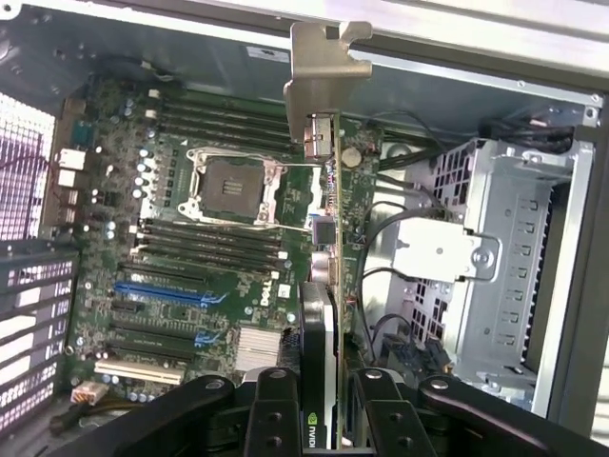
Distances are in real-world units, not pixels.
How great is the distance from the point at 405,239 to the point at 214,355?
0.742 ft

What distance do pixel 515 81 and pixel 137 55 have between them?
0.29m

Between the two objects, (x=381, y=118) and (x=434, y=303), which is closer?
(x=434, y=303)

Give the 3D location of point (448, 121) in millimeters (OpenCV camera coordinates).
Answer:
(133, -102, 342)

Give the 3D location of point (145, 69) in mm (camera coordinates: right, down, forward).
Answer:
(-145, -150, 339)

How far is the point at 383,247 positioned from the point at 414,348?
12.6 cm

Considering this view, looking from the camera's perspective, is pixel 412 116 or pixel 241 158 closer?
pixel 412 116

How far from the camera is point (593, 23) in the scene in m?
0.41

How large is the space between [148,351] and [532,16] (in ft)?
1.81

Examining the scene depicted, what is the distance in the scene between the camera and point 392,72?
0.813 ft

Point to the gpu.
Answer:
(328, 258)

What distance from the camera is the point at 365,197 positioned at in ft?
1.26

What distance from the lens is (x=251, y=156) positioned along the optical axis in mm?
379

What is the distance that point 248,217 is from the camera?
38.0 centimetres

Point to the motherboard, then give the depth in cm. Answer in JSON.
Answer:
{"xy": [190, 247], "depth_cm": 38.0}

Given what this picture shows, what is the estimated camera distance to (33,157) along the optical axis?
1.045ft

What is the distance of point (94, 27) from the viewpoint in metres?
0.26

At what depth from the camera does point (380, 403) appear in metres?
0.09

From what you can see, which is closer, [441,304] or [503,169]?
[503,169]
